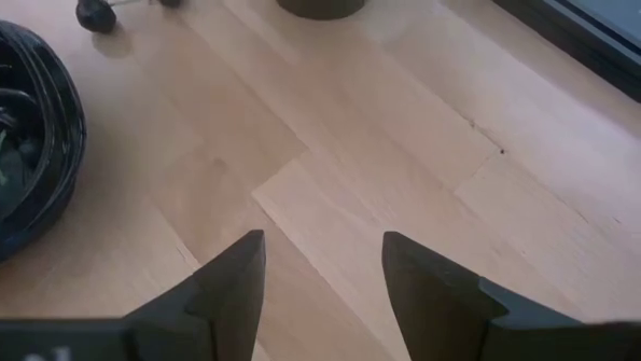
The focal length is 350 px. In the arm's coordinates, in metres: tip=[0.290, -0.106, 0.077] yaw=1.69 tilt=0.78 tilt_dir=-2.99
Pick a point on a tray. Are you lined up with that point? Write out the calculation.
Tray: pixel (611, 32)
Spot straight below the gripper: (320, 295)
Offset right in the picture ≈ 0.206 m
Offset up in the picture ≈ 0.175 m
Picture right, in the arm's axes = (cos(yaw), sin(yaw)) = (cos(1.69), sin(1.69)) = (-0.119, 0.993)
Picture up, in the arm's axes = (-sin(yaw), cos(yaw)) = (-0.993, -0.119)
Move = offset right × picture right + offset up × picture up = 0.206 × (-0.119, 0.993) + 0.175 × (-0.993, -0.119) = (-0.198, 0.184) m
New position = tip + move = (0.290, -0.106) + (-0.198, 0.184) = (0.092, 0.078) m
Length of the move = √((-0.198)² + 0.184²) = 0.270 m
Lined up (within 0.02 m)? 0.270 ≥ 0.02, so no
